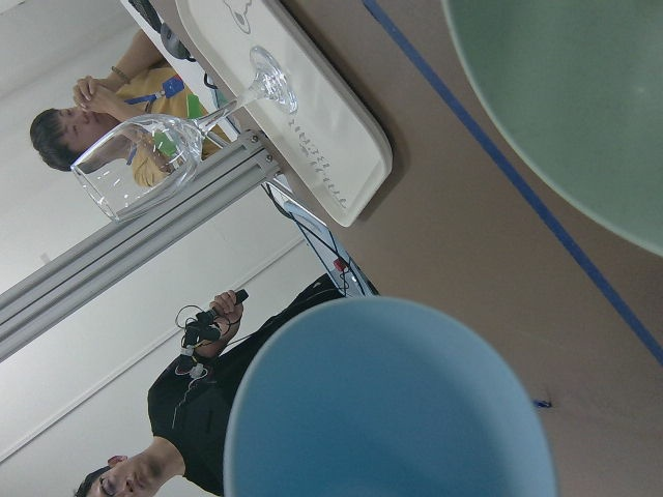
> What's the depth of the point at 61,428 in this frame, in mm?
~2201mm
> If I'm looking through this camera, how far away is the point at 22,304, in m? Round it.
~0.56m
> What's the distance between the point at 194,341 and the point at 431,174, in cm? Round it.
~101cm
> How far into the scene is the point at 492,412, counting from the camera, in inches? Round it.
~7in
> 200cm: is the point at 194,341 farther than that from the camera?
No
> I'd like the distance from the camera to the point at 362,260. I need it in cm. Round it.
~61cm
